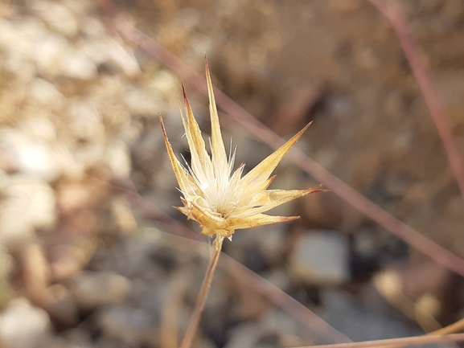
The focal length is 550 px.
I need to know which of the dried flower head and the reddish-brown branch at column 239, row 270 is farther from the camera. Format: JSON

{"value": "reddish-brown branch"}

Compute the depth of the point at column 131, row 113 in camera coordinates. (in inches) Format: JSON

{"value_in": 4.3}

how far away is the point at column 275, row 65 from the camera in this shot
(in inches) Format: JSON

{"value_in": 4.5}

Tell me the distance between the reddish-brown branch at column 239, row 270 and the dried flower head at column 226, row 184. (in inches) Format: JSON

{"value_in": 1.5}

